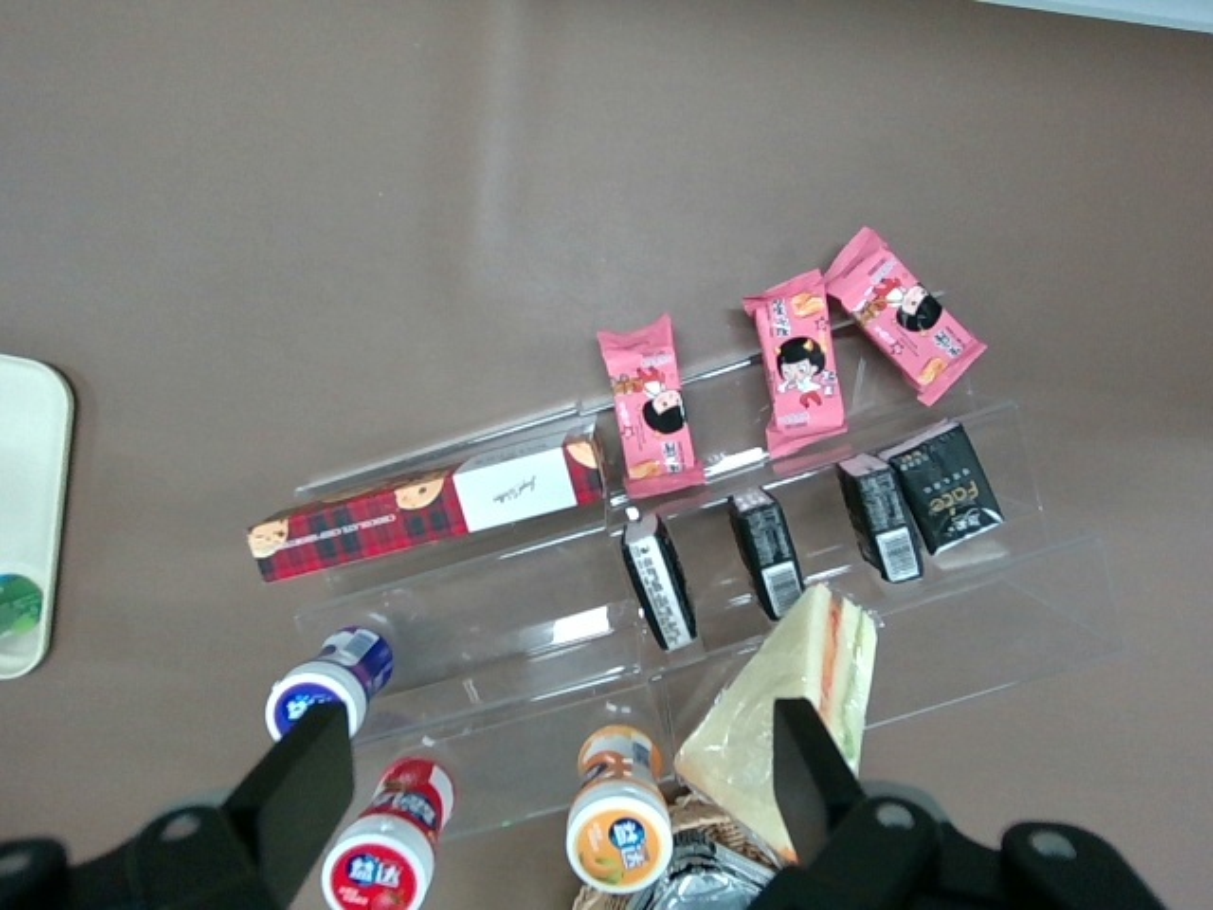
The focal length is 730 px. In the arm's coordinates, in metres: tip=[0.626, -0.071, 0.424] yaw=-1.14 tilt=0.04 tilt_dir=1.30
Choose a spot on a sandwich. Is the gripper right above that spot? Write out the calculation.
Sandwich: at (743, 732)
Where the gripper would land: (619, 470)
Offset right in the image ≈ 0.070 m
Offset up in the image ≈ -0.126 m
Image right, in the arm's axes = (cos(yaw), sin(yaw)) = (cos(-1.14), sin(-1.14)) = (0.418, -0.909)
Image up, in the arm's axes = (-sin(yaw), cos(yaw)) = (0.909, 0.418)
Move = offset right · image right + offset up · image up = 0.070 · (0.418, -0.909) + (-0.126) · (0.909, 0.418) = (-0.085, -0.116) m
New position = tip + move = (0.626, -0.071) + (-0.085, -0.116) = (0.541, -0.187) m
Distance to move = √((-0.085)² + (-0.116)²) = 0.144 m
Lined up (within 0.02 m)? 0.144 ≥ 0.02, so no
